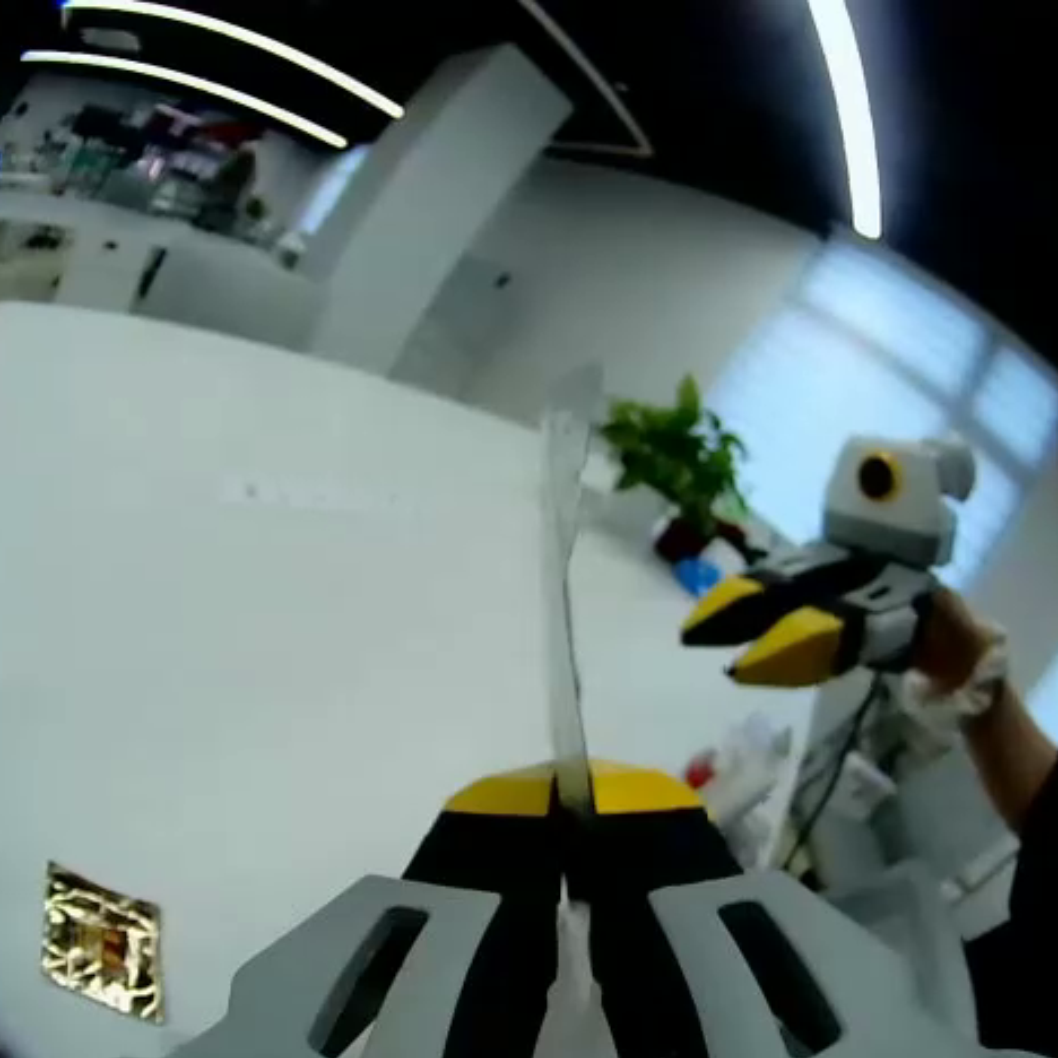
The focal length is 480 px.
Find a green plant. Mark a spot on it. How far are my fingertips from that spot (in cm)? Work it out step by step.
Where the fingertips would meet: pixel (543, 742), depth ≈ 12.4 cm
Green plant: pixel (677, 451), depth ≈ 101.0 cm
Ahead = object depth - fingertip depth = 101.0 - 12.4 = 88.6 cm
Right of the fingertips ≈ 27.3 cm
Down from the fingertips ≈ -28.2 cm
Straight-line distance = sqrt(ahead^2 + right^2 + down^2) = sqrt(88.6^2 + 27.3^2 + (-28.2)^2) = 96.9 cm
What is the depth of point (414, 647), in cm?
38.8
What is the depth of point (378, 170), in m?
1.794
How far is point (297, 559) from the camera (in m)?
0.384
